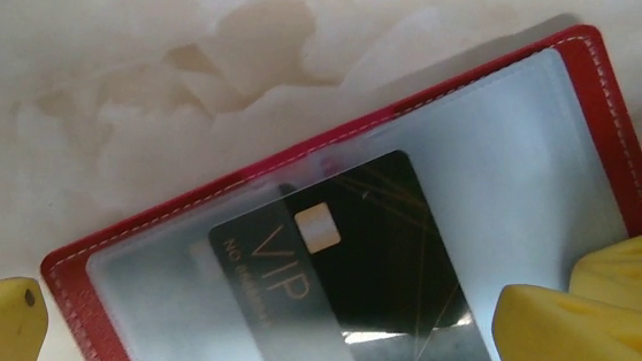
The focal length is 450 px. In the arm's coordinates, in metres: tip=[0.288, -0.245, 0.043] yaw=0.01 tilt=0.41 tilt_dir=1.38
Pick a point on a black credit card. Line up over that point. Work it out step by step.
Black credit card: at (366, 251)
Where the gripper would land: (261, 265)
Gap right in the picture: about 0.027 m
Gap up in the picture: about 0.004 m
Picture right, in the arm's axes = (cos(yaw), sin(yaw)) = (cos(0.01), sin(0.01)) = (1.000, 0.010)
Picture up, in the arm's axes = (-sin(yaw), cos(yaw)) = (-0.010, 1.000)
Move = gap right * picture right + gap up * picture up = 0.027 * (1.000, 0.010) + 0.004 * (-0.010, 1.000) = (0.027, 0.004) m
Target = tip + move = (0.288, -0.245) + (0.027, 0.004) = (0.315, -0.241) m
Distance to move = sqrt(0.027^2 + 0.004^2) = 0.027 m
Already lined up (within 0.02 m)? 0.027 >= 0.02, so no
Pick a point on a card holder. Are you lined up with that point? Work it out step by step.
Card holder: at (124, 343)
Where the gripper would land: (261, 265)
Gap right in the picture: about -0.037 m
Gap up in the picture: about -0.023 m
Picture right, in the arm's axes = (cos(yaw), sin(yaw)) = (cos(0.01), sin(0.01)) = (1.000, 0.010)
Picture up, in the arm's axes = (-sin(yaw), cos(yaw)) = (-0.010, 1.000)
Move = gap right * picture right + gap up * picture up = -0.037 * (1.000, 0.010) + (-0.023) * (-0.010, 1.000) = (-0.037, -0.023) m
Target = tip + move = (0.288, -0.245) + (-0.037, -0.023) = (0.251, -0.268) m
Distance to move = sqrt((-0.037)^2 + (-0.023)^2) = 0.044 m
Lined up (within 0.02 m)? 0.044 >= 0.02, so no
